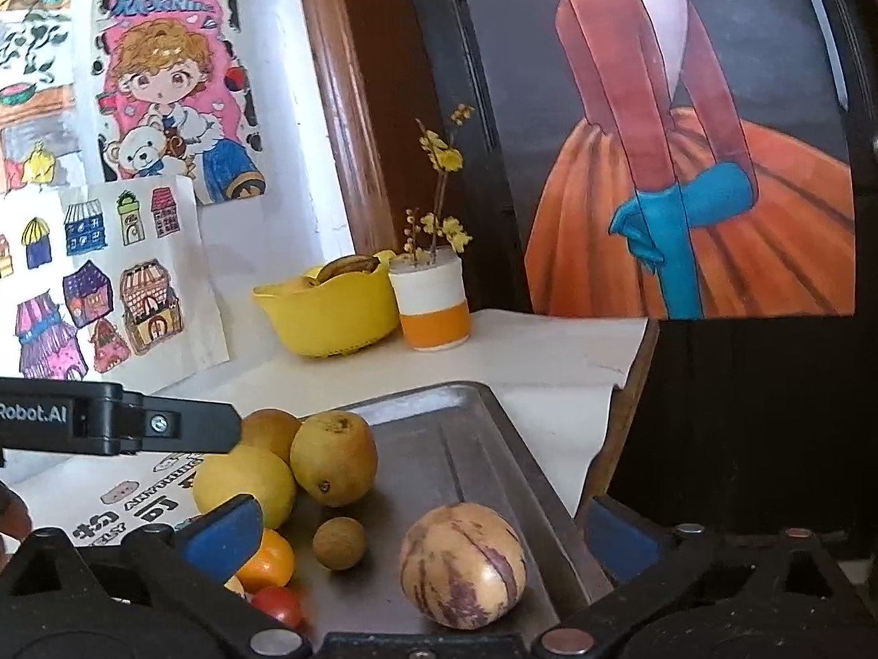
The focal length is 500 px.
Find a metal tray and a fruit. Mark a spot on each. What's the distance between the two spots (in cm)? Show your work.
Metal tray: at (471, 446), depth ≈ 31.5 cm
Fruit: at (339, 541), depth ≈ 22.5 cm
Difference in the image plane ≈ 7.8 cm
Depth difference = 31.5 - 22.5 = 9.0 cm
Straight-line distance = sqrt(difference in the image plane^2 + depth difference^2) = sqrt(7.8^2 + 9.0^2) = 11.9 cm
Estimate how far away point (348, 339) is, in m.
0.581
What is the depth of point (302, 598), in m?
0.212
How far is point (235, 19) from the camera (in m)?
0.561
